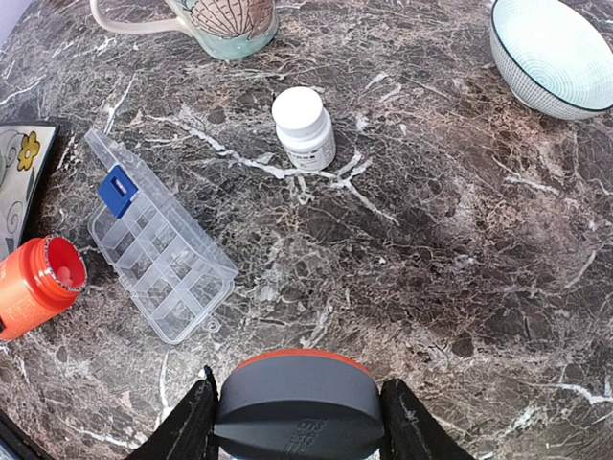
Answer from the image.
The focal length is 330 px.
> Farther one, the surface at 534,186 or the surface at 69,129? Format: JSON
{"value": "surface at 69,129"}
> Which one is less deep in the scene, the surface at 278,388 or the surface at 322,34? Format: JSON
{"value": "surface at 278,388"}
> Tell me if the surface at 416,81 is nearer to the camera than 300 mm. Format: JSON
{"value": true}
